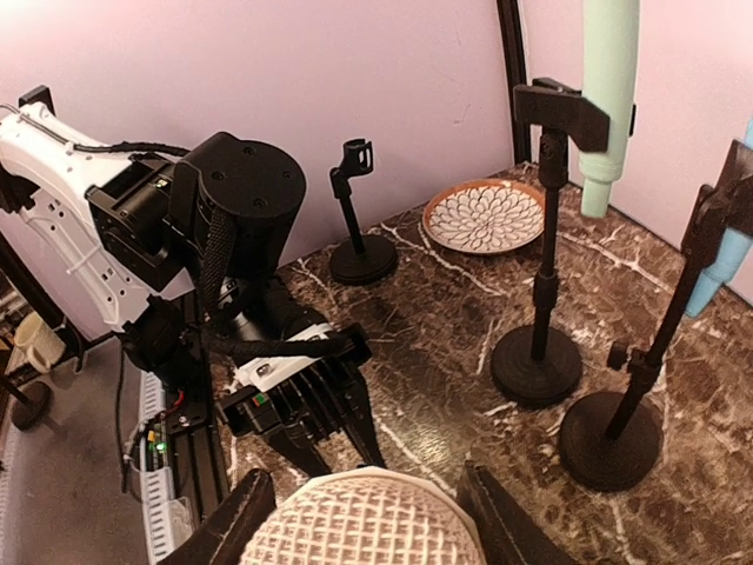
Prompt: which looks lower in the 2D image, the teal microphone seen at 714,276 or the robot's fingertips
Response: The robot's fingertips

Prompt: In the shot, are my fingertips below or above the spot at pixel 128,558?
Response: Above

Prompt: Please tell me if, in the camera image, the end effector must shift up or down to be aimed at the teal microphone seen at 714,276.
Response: Up

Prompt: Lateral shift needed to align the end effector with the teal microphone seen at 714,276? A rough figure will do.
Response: Right 8 inches

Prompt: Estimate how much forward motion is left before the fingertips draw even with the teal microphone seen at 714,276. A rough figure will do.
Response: About 4 inches

